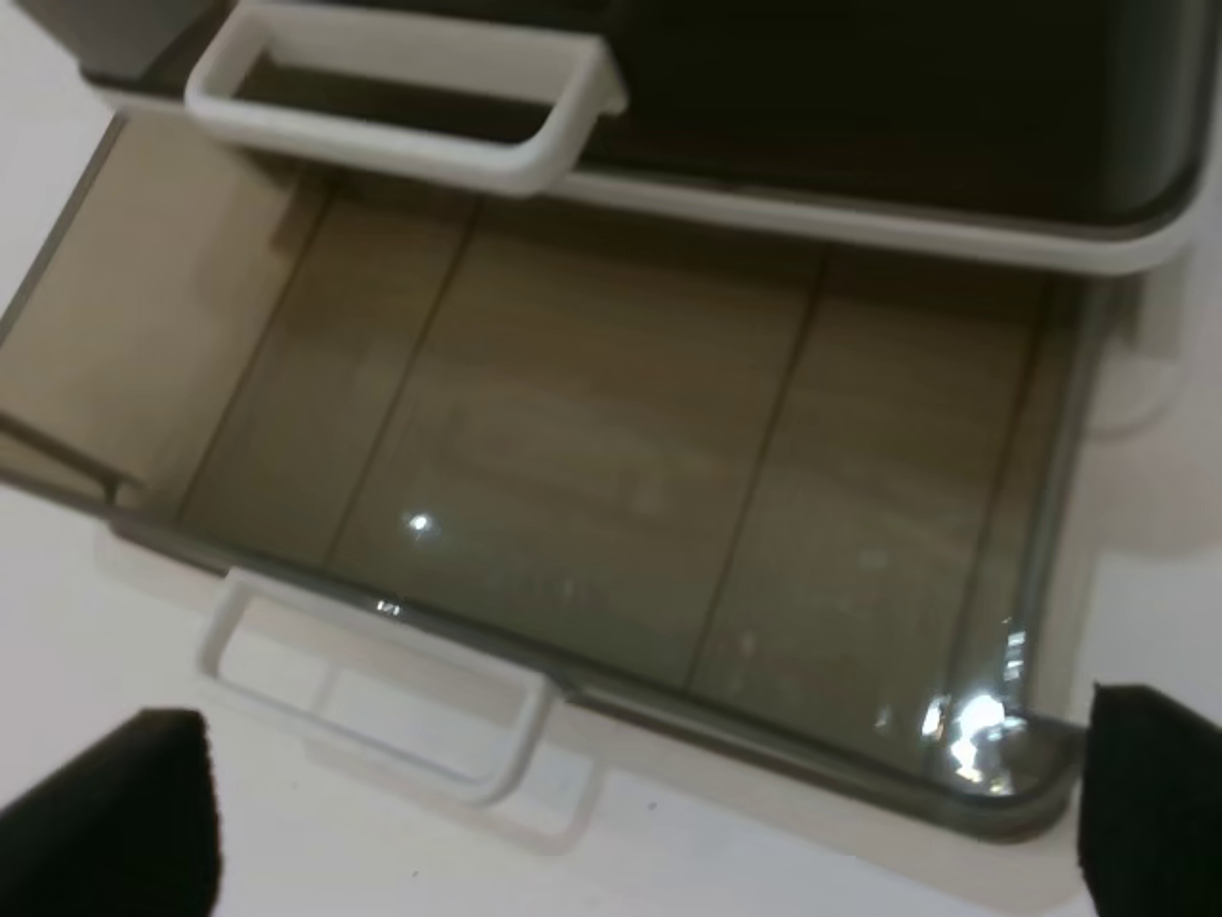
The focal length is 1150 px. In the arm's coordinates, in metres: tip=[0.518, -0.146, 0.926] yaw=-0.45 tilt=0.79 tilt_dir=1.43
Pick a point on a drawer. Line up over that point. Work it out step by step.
Drawer: at (575, 480)
Where the gripper would land: (859, 842)
Error right in the picture ≈ -0.087 m
Error up in the picture ≈ 0.118 m
Picture right, in the arm's axes = (cos(yaw), sin(yaw)) = (cos(-0.45), sin(-0.45)) = (0.900, -0.435)
Picture up, in the arm's axes = (-sin(yaw), cos(yaw)) = (0.435, 0.900)
Move = error right × picture right + error up × picture up = -0.087 × (0.900, -0.435) + 0.118 × (0.435, 0.900) = (-0.027, 0.144) m
Goal = tip + move = (0.518, -0.146) + (-0.027, 0.144) = (0.491, -0.002) m
Length of the move = √((-0.027)² + 0.144²) = 0.147 m
Lined up already (within 0.02 m)? 0.147 ≥ 0.02, so no
